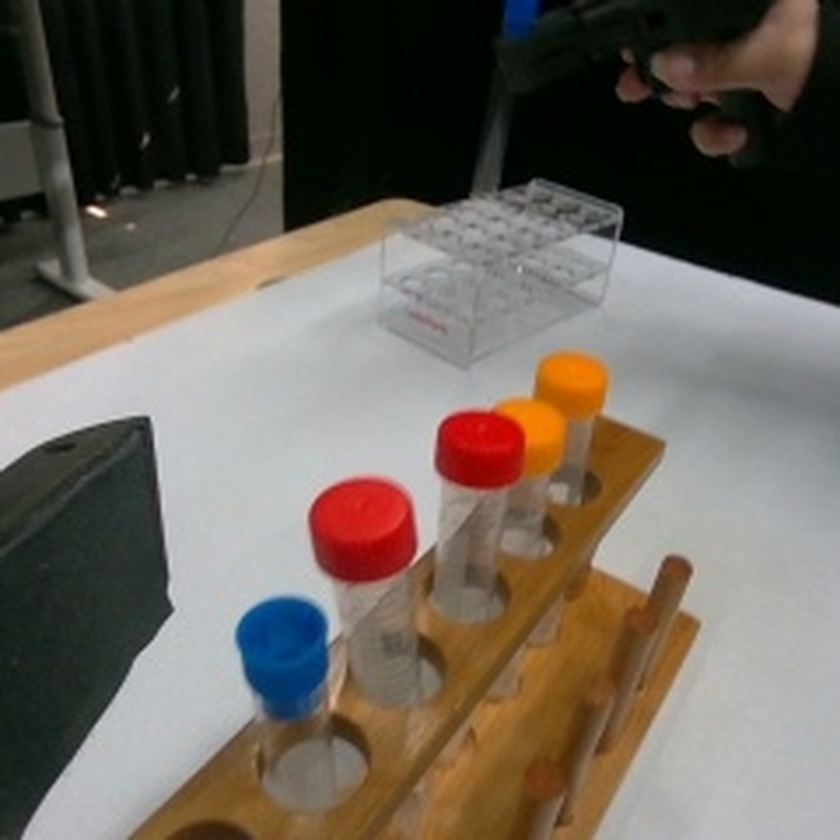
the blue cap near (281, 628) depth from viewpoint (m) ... 0.14
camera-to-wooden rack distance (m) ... 0.21
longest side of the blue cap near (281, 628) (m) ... 0.02
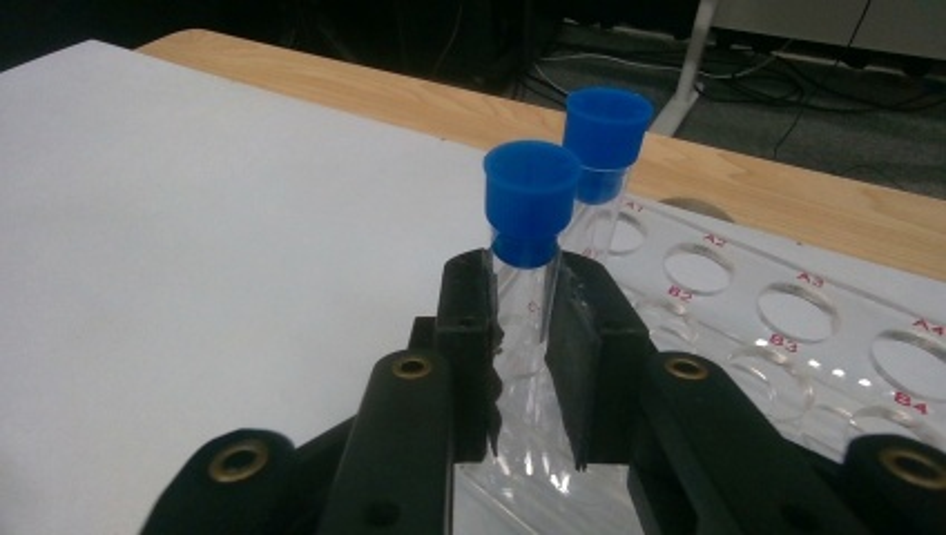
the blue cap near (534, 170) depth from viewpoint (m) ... 0.07
